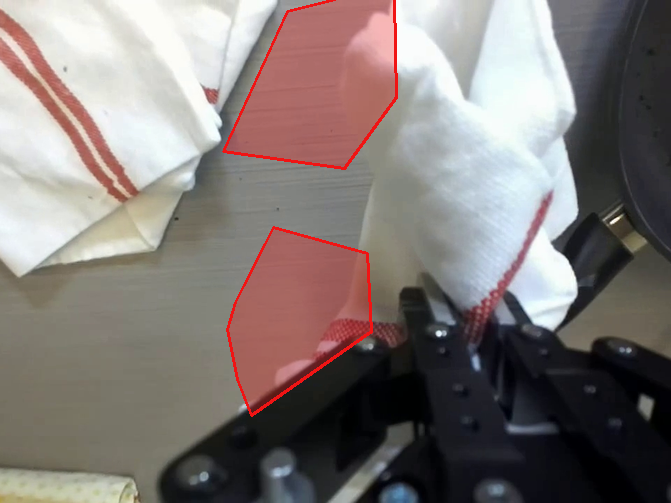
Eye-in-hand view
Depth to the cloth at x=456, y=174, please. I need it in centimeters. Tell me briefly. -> It's roughly 13.5 centimeters from the lens.
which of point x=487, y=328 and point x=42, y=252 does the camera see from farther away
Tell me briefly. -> Point x=42, y=252 is further away.
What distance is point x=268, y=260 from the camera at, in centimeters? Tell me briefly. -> Roughly 38.2 centimeters from the viewpoint.
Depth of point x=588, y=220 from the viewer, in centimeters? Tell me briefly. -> I'd estimate 30.1 centimeters.
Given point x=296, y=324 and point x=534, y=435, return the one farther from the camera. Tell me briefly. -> point x=296, y=324
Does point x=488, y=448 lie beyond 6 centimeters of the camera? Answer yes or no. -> yes
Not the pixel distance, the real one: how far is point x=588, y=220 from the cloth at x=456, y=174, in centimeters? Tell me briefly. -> ~20.4 centimeters
